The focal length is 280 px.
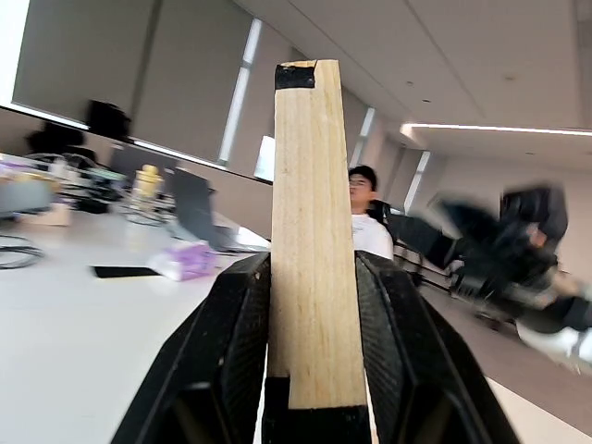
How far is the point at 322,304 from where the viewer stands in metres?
0.086

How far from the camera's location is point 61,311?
42.5cm

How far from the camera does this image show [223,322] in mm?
60

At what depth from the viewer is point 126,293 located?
526 mm

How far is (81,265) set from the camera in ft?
1.881

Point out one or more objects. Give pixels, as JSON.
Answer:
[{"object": "ceiling strip", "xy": [499, 129]}]

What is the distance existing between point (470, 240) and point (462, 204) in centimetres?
3.0

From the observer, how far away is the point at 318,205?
0.322 feet

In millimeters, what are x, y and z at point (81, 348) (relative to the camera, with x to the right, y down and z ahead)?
(-294, 141, 368)

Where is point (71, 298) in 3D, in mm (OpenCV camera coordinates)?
(-388, 95, 464)

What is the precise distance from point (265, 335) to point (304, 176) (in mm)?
56

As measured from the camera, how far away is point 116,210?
103.5 cm

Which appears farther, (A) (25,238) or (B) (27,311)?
(A) (25,238)

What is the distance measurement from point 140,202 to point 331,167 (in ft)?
4.121

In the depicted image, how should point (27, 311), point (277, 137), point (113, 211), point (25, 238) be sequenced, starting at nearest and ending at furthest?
point (277, 137) < point (27, 311) < point (25, 238) < point (113, 211)

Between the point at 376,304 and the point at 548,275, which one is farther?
the point at 548,275

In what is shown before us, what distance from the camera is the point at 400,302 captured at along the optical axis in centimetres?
6.4

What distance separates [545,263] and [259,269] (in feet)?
0.789
